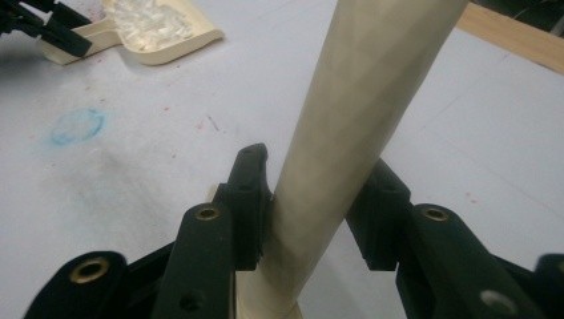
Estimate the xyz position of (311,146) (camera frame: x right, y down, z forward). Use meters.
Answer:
(0.008, -0.003, 0.075)

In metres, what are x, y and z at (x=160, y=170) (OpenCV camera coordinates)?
(-0.101, 0.009, 0.242)

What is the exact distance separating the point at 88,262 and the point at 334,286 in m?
0.160

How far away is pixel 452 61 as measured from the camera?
0.299m

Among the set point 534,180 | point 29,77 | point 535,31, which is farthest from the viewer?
point 535,31

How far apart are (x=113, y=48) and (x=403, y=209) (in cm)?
37.7

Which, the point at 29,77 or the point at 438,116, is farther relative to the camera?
the point at 29,77

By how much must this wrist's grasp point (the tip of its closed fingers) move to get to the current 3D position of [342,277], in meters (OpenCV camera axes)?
(0.032, 0.069, 0.078)

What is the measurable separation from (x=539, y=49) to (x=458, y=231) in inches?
15.55

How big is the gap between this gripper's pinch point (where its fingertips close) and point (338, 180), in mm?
36

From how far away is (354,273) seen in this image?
191 mm

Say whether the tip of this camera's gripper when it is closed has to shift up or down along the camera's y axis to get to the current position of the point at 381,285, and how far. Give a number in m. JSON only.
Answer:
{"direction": "down", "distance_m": 0.073}

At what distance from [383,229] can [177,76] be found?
0.286m

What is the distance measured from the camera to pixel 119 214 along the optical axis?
22.2 cm

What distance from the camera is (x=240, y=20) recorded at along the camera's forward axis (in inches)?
14.08

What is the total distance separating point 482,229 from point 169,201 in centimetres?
23.2

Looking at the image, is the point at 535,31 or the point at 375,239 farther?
the point at 535,31

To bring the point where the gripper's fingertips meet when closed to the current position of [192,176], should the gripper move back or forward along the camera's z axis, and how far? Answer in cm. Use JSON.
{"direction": "forward", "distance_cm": 12.5}

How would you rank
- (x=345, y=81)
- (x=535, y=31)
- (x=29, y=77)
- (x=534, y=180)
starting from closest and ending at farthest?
(x=345, y=81) → (x=534, y=180) → (x=29, y=77) → (x=535, y=31)

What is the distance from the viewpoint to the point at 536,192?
21.7 cm

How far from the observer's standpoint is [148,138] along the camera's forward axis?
261mm

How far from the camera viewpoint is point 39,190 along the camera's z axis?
23.7 centimetres

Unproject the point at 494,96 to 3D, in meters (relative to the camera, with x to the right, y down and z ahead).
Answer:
(0.202, -0.061, 0.271)

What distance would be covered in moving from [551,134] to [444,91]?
0.091 m

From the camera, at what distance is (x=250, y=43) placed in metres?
0.331

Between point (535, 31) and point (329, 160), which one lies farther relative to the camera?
point (535, 31)

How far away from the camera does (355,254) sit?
0.647 ft
